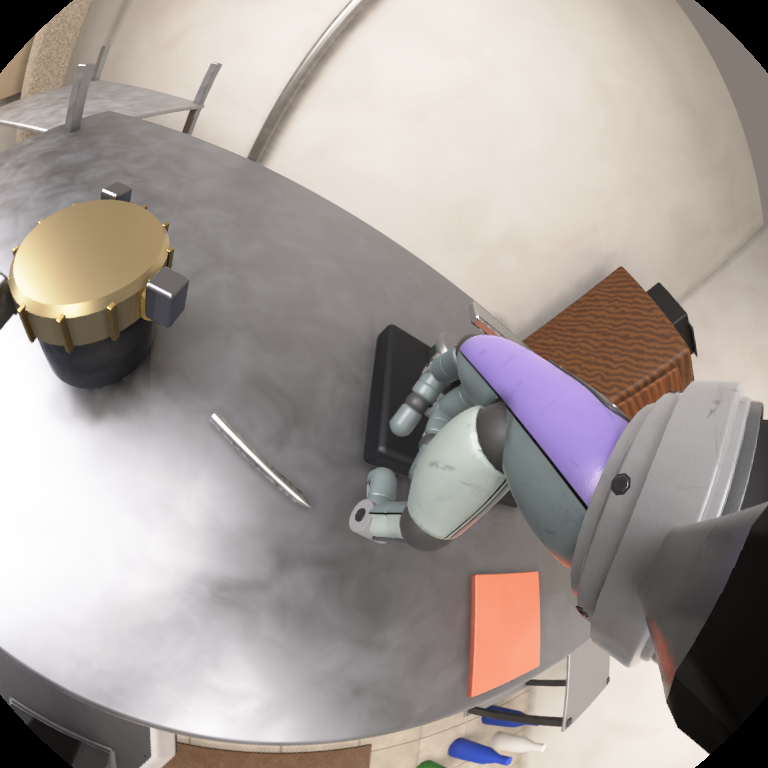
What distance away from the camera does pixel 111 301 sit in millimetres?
110

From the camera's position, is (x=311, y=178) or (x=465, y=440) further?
(x=311, y=178)

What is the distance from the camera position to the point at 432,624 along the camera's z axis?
0.710ft

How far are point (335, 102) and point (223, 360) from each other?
4.015 feet

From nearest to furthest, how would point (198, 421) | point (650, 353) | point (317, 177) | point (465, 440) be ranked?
point (465, 440), point (198, 421), point (650, 353), point (317, 177)

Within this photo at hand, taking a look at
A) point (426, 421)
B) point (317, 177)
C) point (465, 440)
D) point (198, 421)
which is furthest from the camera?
point (317, 177)

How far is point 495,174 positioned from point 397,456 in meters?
1.285

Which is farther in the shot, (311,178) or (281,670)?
(311,178)

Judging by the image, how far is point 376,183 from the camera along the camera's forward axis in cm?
107.7

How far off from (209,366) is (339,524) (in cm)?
17.5

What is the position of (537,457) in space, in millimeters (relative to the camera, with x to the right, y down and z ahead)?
(35, 17, 60)

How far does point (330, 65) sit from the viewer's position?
2.155 ft

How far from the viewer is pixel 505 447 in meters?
0.072

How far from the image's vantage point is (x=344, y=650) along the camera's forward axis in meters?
0.165

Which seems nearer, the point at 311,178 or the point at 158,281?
the point at 158,281

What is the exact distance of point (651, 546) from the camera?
0.085 feet

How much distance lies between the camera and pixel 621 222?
1.003 meters

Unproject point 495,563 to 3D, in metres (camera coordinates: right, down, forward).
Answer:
(0.137, 0.221, 0.303)

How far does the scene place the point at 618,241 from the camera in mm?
1085

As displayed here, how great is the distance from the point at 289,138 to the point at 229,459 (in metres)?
1.329

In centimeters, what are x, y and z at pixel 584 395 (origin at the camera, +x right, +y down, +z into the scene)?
(5.2, 0.3, 6.5)

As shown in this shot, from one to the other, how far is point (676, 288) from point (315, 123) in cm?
221.8

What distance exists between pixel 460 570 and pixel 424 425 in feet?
0.546
